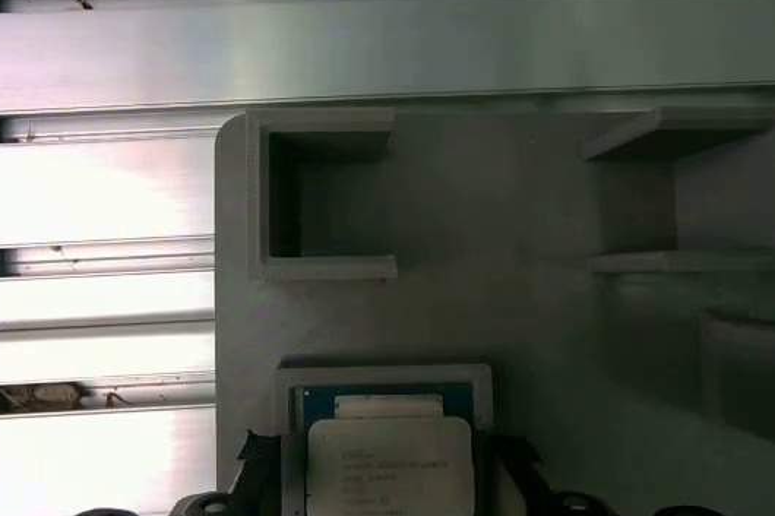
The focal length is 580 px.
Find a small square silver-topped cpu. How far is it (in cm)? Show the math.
Position in the image: (388, 480)
Endpoints: (308, 495), (473, 489)
Size in the image = sqrt((473 - 308)^2 + (495 - 489)^2) = 165 px
Actual size: about 4.3 cm
Depth = focal length * actual size / size in the image = 580 * 4.3 / 165 = 15.1 cm
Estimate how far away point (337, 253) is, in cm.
16.6
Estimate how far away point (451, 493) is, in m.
0.149
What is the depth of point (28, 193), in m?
0.170
